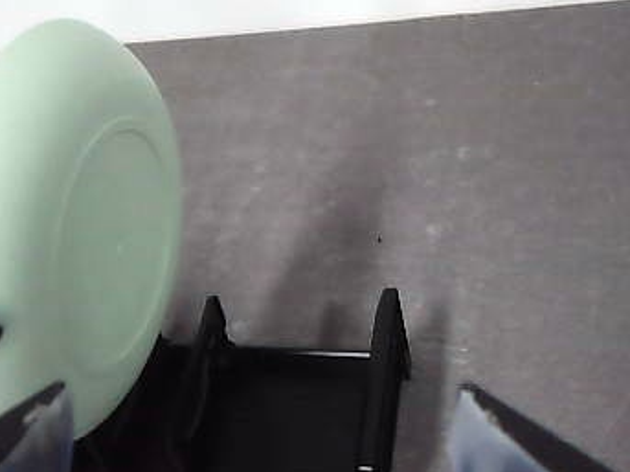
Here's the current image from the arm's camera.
The side of the gripper that the plate seen at (52, 232) is on is the left.
Along where the gripper points, the separation between its tips and the black rack seen at (263, 434) is 32.4 cm.
From the lens, the plate seen at (52, 232) is about 34.3 cm away.
